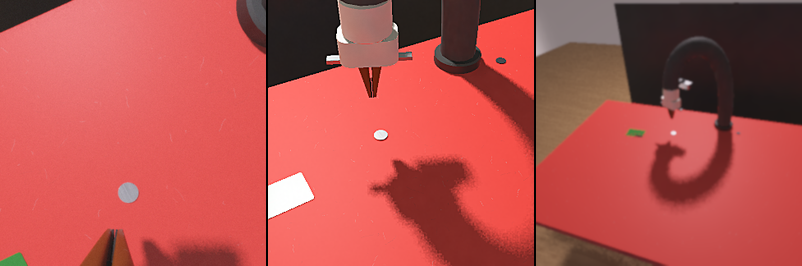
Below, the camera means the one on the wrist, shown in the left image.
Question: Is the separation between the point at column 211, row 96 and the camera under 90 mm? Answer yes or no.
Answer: no

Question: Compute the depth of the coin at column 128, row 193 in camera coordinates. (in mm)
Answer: 209 mm

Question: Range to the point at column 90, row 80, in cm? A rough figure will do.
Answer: 20 cm

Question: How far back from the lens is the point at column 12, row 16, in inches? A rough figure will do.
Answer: 23 in

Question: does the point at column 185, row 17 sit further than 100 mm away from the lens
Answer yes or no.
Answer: yes

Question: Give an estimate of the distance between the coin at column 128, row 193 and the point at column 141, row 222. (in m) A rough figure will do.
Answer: 0.04 m

